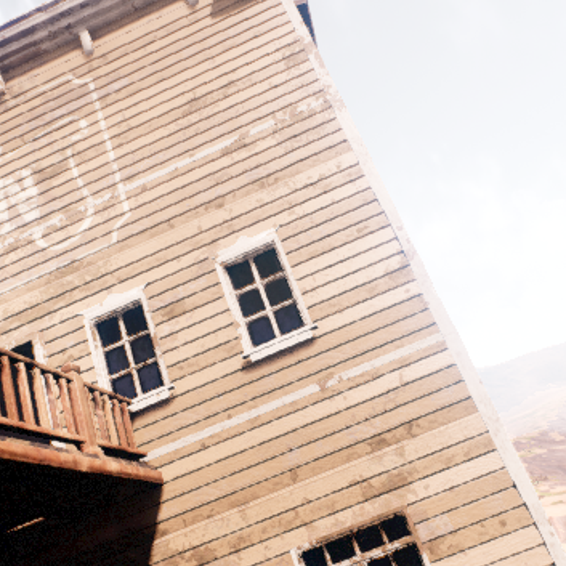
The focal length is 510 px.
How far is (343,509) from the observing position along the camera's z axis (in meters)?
5.45

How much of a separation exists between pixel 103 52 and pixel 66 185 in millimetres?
2529

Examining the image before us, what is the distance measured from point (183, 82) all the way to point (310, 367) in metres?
5.21

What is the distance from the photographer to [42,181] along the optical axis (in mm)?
8755

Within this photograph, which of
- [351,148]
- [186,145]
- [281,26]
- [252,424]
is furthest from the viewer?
[281,26]

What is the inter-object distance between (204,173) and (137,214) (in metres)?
1.15

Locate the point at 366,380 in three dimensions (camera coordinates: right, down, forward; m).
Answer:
(1.02, 1.20, 6.03)

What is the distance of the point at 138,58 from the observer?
9.34m

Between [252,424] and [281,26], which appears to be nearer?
[252,424]

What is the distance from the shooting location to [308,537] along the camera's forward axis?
213 inches

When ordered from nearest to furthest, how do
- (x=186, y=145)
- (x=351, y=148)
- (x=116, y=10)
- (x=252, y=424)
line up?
(x=252, y=424)
(x=351, y=148)
(x=186, y=145)
(x=116, y=10)

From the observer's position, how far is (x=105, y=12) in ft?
32.2

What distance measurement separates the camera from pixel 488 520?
5026 millimetres

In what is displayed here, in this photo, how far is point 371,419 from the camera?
5.83 metres

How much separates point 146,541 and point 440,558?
3.45 meters

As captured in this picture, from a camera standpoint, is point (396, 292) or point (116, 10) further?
point (116, 10)

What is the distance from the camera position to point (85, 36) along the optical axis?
32.0 feet

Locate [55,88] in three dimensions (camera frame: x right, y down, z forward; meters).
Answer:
(-3.72, -3.09, 9.56)

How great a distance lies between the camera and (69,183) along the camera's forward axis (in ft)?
28.2

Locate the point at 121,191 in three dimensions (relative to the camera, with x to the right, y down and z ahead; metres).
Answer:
(-2.37, -1.27, 8.24)

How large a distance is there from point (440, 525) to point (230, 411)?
2840 millimetres

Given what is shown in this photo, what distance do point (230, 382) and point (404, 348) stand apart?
7.34ft

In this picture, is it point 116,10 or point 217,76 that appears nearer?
point 217,76
